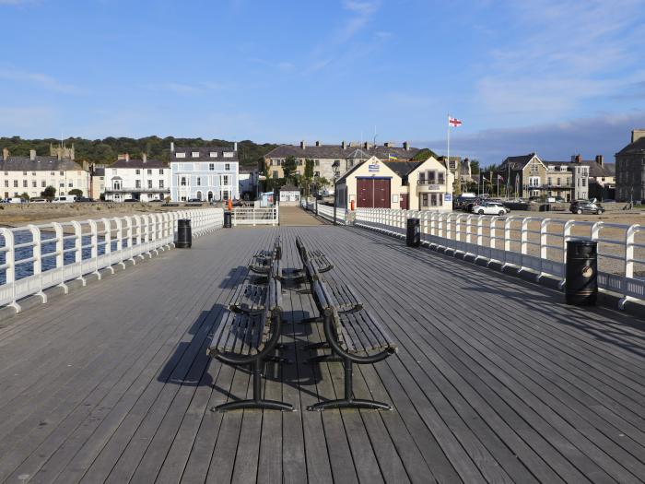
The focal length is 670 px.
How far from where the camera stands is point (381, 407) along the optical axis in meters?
5.08

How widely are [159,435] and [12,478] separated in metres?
0.99

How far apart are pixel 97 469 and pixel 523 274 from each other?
10.6 m

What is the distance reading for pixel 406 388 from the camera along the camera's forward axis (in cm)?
571

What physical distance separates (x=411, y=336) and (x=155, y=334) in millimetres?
3042

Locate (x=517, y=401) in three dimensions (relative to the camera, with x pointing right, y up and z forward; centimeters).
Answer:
(155, -126, 532)

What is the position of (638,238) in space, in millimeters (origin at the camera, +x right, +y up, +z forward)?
(14550, 170, 30938)

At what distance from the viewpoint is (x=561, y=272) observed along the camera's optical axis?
37.2 ft

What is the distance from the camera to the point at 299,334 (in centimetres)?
810

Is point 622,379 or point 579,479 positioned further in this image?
point 622,379

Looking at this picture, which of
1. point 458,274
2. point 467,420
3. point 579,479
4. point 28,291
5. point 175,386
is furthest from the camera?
point 458,274

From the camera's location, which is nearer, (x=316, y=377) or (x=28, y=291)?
(x=316, y=377)

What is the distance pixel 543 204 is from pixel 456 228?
5930 cm

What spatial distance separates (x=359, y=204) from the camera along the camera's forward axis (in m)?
74.5

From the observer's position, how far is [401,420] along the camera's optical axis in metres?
4.86

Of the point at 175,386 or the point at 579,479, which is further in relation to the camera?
the point at 175,386

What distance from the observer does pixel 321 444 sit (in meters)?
4.41

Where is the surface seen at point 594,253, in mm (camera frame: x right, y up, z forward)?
(3909, -159, 9633)

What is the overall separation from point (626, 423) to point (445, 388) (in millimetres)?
1448

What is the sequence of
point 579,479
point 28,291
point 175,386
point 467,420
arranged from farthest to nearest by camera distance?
point 28,291, point 175,386, point 467,420, point 579,479

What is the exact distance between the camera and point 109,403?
17.3 ft

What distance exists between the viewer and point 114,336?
26.0ft

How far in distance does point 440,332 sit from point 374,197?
67.4 metres
